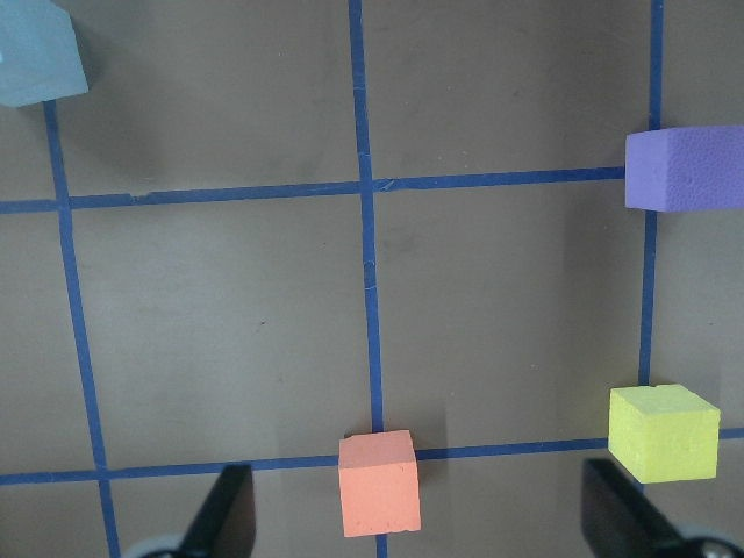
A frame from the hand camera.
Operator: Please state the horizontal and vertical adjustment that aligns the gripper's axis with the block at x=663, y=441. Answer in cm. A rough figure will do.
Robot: Right 21cm / down 10cm.
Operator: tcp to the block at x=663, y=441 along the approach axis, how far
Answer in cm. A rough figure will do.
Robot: 25cm.
